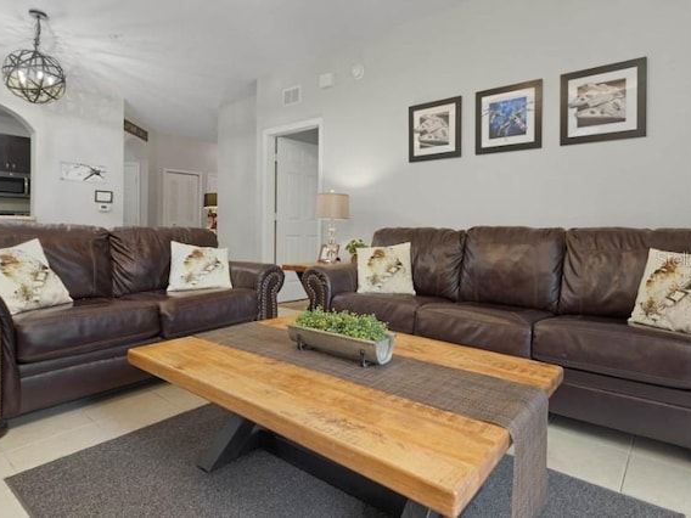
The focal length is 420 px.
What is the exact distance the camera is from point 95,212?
5.69 meters

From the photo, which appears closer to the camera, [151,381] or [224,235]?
[151,381]

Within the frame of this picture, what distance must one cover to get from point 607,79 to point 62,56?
17.3 feet

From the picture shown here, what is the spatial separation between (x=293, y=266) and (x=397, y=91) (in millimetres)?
1910

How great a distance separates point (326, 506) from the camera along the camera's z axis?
1.41 metres

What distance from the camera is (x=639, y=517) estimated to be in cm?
136

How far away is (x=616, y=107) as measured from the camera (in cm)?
280

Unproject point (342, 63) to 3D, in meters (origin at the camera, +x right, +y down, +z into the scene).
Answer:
(-0.03, -2.03, 4.36)

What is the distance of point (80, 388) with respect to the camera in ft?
7.02

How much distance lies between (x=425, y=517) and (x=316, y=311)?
895 mm

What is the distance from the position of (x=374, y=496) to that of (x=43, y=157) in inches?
225

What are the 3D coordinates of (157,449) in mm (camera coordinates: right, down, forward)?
(-796, 808, 1792)

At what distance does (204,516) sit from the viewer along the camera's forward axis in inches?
53.7

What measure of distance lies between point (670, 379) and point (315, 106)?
4025 mm

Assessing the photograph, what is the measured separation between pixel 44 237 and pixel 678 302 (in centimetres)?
352

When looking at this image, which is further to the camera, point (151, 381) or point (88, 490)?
point (151, 381)

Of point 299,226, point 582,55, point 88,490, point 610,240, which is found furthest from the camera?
point 299,226

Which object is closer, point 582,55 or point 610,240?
point 610,240

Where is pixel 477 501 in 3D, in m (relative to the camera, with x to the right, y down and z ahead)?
(0.47, 0.86, 1.47)

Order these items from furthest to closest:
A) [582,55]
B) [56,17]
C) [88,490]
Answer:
[56,17]
[582,55]
[88,490]

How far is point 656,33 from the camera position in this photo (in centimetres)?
265

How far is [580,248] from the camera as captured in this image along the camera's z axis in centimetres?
253

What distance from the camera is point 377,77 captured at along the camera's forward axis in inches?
160
